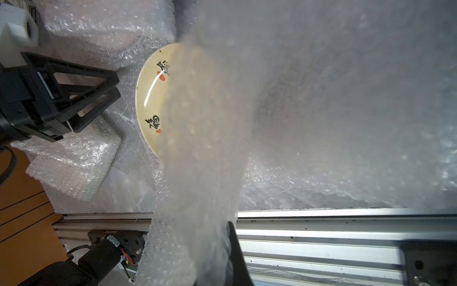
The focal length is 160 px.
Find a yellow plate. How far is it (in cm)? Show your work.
Location: (153, 84)
Endpoints: (145, 141), (160, 48)
Size in the image = √((160 − 145)² + (141 − 48)²) = 94 px
Actual size ≈ 12.6 cm
Depth = focal length × actual size ÷ size in the image = 160 × 12.6 ÷ 94 = 21.4 cm
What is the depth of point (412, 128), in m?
0.145
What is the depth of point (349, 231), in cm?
19.0
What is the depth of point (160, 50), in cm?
20.2
